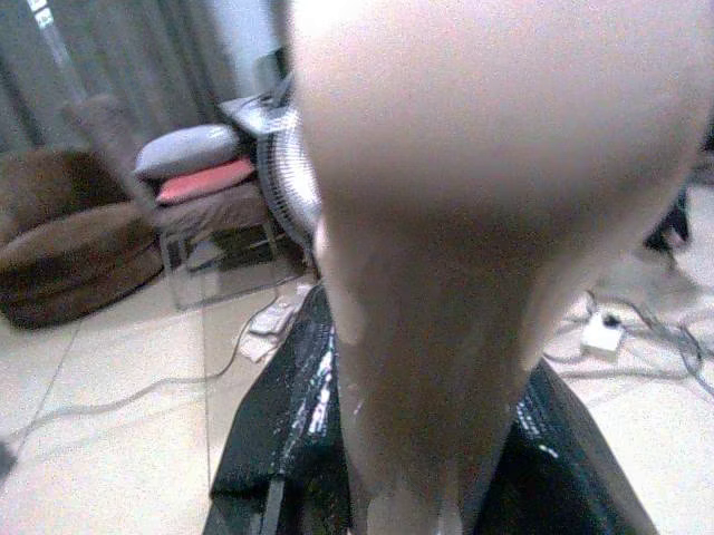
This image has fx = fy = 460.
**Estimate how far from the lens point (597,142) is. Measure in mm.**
Depth: 51 mm.

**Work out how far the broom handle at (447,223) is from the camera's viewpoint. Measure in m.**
About 0.053 m.

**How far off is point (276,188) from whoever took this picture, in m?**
Its depth is about 0.873 m.

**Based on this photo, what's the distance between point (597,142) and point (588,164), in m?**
About 0.003 m.

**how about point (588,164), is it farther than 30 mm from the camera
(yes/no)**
yes

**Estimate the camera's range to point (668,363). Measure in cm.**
Approximately 101.5 cm.

